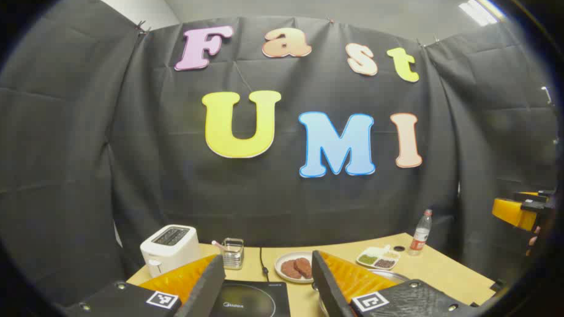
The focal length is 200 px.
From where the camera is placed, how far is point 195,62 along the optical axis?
81.8 cm

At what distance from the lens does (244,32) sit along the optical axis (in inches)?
33.31

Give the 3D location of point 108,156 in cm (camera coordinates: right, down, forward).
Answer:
(-90.8, -1.5, 72.9)

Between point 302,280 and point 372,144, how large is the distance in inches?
29.93

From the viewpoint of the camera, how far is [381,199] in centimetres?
91.0

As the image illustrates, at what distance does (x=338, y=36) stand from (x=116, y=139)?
55.04 inches

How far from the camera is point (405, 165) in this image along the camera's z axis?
92.5cm

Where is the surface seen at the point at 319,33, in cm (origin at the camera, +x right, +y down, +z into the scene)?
(22.2, -79.8, 87.6)

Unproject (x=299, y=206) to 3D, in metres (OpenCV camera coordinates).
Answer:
(0.080, 0.249, 0.869)

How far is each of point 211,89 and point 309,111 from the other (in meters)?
0.47

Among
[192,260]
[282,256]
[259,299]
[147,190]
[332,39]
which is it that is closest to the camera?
[259,299]

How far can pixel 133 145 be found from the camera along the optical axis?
0.78 meters

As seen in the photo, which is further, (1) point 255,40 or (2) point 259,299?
(1) point 255,40

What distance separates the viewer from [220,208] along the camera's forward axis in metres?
0.83

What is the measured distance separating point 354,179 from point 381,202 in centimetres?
22.7

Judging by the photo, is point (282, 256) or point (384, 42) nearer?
point (282, 256)

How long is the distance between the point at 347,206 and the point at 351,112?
520 millimetres

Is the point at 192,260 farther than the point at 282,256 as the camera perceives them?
No

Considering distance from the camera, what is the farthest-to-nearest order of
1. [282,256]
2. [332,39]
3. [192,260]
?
[332,39] > [282,256] > [192,260]

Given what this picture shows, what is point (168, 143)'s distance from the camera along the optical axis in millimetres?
801

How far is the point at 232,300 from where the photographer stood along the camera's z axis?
38.9cm

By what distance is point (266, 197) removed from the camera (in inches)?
33.53

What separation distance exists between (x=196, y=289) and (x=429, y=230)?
0.93 meters
